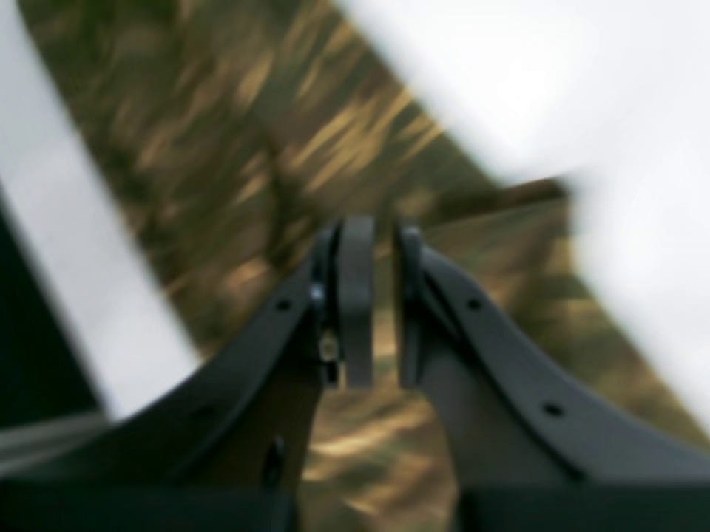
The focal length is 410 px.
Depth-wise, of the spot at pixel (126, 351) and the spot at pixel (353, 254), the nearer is the spot at pixel (353, 254).
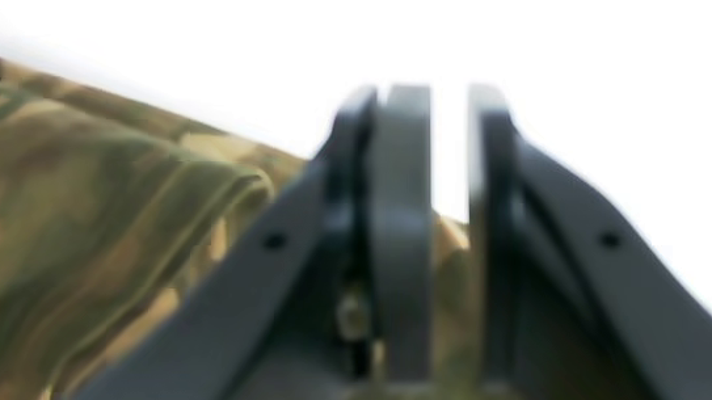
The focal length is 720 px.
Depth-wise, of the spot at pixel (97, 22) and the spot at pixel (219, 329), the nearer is the spot at pixel (219, 329).
